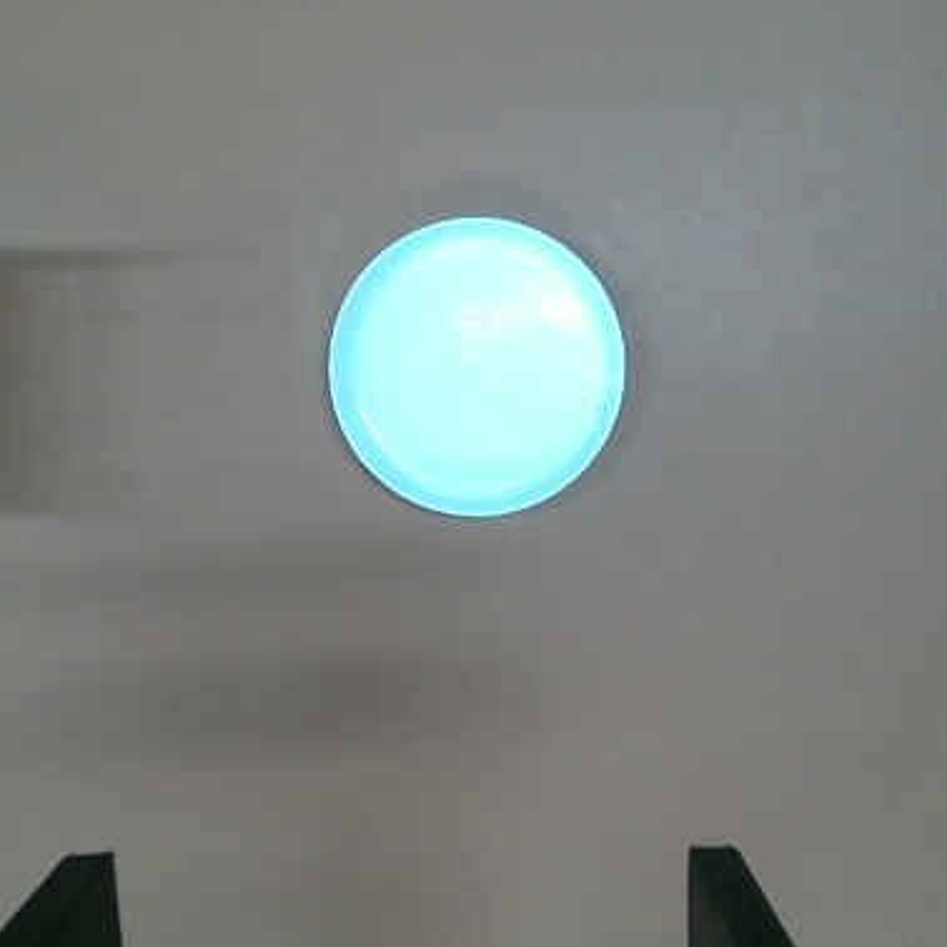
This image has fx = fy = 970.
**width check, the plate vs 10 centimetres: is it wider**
Yes

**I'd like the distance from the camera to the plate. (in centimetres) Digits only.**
62.0

